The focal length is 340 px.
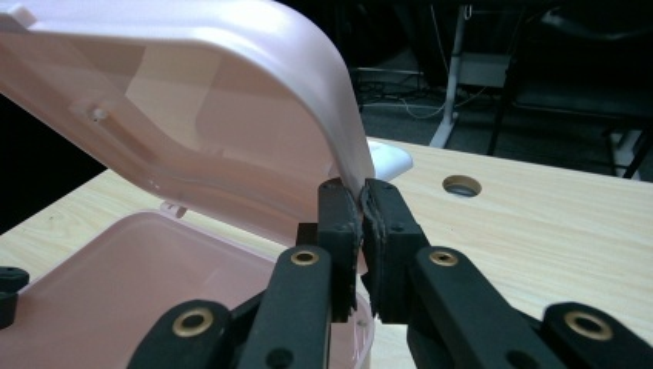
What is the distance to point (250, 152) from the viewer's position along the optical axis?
7.89 inches

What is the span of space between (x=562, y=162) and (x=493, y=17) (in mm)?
820

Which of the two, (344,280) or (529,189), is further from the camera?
(529,189)

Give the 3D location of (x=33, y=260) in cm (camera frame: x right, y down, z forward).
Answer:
(-36.4, 9.5, 41.3)

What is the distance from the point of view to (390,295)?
0.264ft

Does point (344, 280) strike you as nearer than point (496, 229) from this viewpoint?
Yes

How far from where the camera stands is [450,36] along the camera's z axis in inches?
70.78

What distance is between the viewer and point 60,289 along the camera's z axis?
232 mm

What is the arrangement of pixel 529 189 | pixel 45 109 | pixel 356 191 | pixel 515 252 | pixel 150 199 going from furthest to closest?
pixel 150 199 → pixel 529 189 → pixel 515 252 → pixel 45 109 → pixel 356 191

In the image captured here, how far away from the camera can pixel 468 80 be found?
1.603 m

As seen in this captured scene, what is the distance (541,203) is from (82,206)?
24.87 inches

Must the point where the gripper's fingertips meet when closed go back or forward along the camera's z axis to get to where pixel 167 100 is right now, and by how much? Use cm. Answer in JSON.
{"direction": "forward", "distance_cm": 8.4}

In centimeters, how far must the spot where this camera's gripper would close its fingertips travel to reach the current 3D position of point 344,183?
0.9

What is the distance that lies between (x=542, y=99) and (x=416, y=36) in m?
1.039

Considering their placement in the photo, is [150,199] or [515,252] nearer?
[515,252]

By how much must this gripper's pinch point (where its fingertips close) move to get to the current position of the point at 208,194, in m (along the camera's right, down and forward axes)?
(-0.094, 0.001, 0.130)

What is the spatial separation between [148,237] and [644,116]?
51.11 inches

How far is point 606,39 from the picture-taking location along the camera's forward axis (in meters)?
0.905

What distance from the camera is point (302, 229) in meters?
0.097

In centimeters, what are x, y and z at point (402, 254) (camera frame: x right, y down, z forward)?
(1.8, 1.6, 7.8)

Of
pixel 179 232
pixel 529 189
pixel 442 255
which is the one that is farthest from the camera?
pixel 529 189

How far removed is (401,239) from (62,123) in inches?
8.98

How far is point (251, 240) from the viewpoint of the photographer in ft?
1.346

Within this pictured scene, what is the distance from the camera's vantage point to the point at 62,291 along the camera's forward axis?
233mm

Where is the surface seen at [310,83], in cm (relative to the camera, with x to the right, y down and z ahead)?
(-0.4, -2.6, 8.6)

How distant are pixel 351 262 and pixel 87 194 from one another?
0.573 meters

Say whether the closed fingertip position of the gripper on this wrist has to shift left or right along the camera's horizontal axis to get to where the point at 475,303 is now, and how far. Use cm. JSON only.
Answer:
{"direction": "right", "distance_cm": 1.7}
